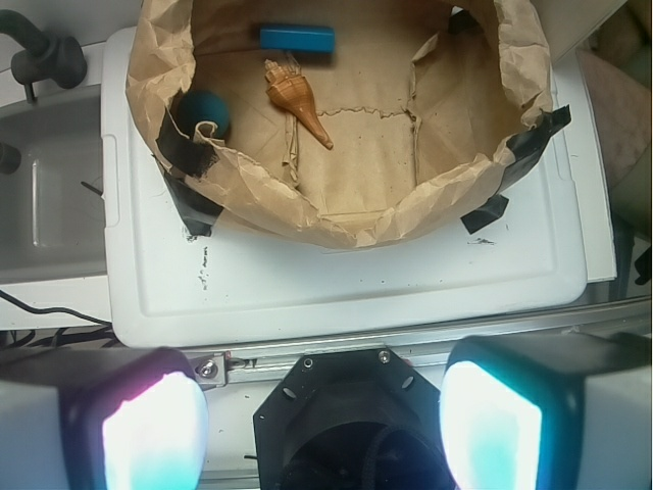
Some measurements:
Report the depth value at the round blue ball.
The camera is separated from the round blue ball by 272 millimetres.
Report the depth value at the metal rail.
The camera is separated from the metal rail by 279 millimetres.
Report the depth value at the seashell.
The camera is separated from the seashell by 268 millimetres.
Report the depth value at the blue block.
The camera is separated from the blue block by 269 millimetres.
Report the depth value at the white tray.
The camera is separated from the white tray by 283 millimetres.
What size is the blue block along its longest edge?
The longest visible dimension of the blue block is 63 millimetres.
